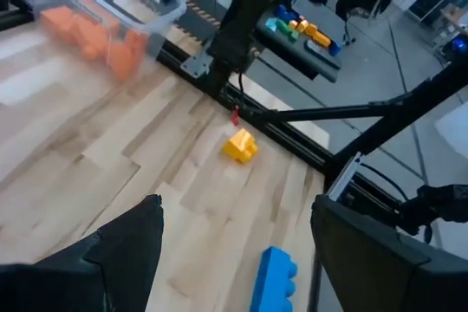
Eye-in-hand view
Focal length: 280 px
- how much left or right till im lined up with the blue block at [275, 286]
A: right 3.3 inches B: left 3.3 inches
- A
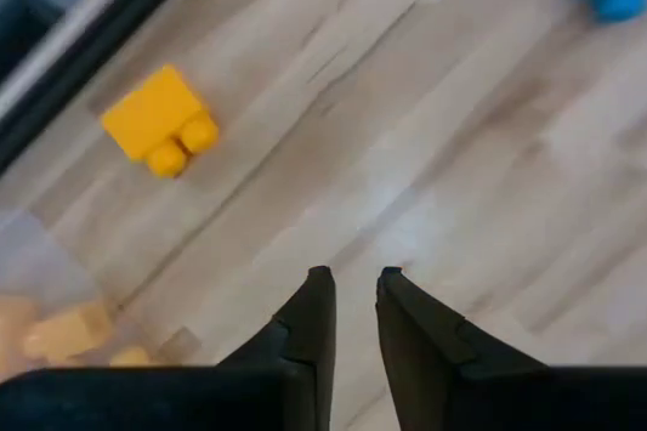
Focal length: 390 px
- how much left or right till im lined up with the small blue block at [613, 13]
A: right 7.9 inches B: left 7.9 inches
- A
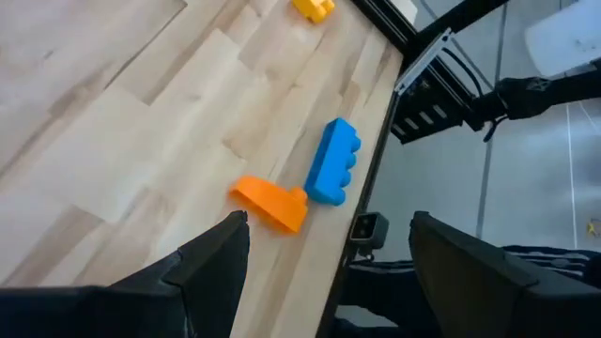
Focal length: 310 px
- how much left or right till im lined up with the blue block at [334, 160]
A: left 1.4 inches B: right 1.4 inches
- B
